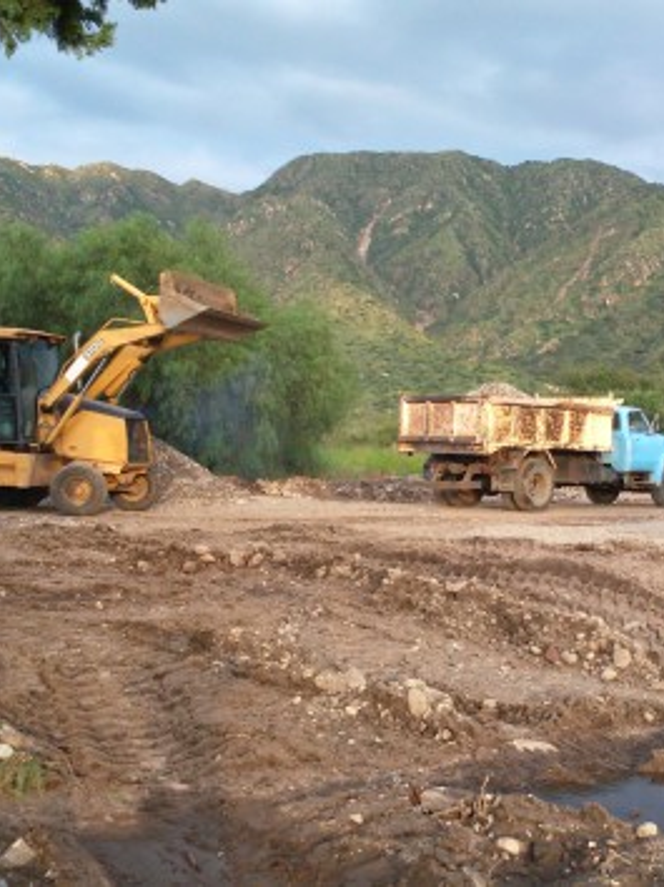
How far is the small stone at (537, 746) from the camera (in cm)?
810.2
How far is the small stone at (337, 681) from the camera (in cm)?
857.0
